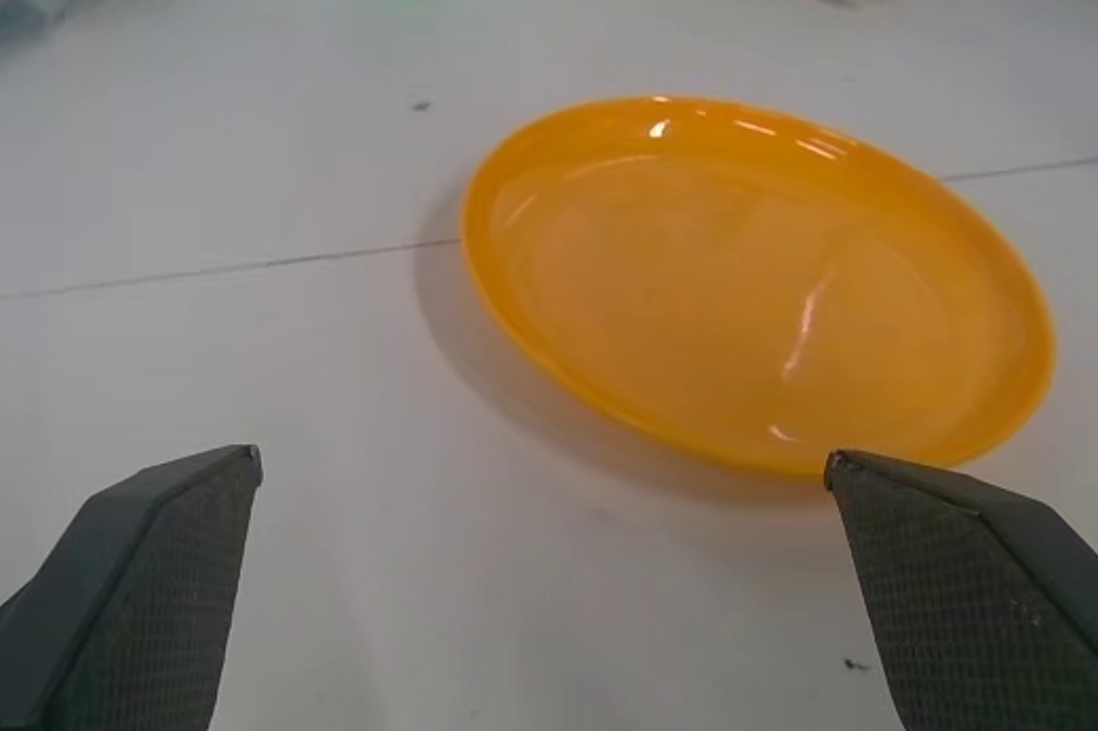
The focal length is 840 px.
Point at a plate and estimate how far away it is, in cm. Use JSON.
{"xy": [753, 281], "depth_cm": 29.2}
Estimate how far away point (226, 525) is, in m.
0.092
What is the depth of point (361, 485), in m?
0.227
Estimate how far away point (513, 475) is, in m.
0.235
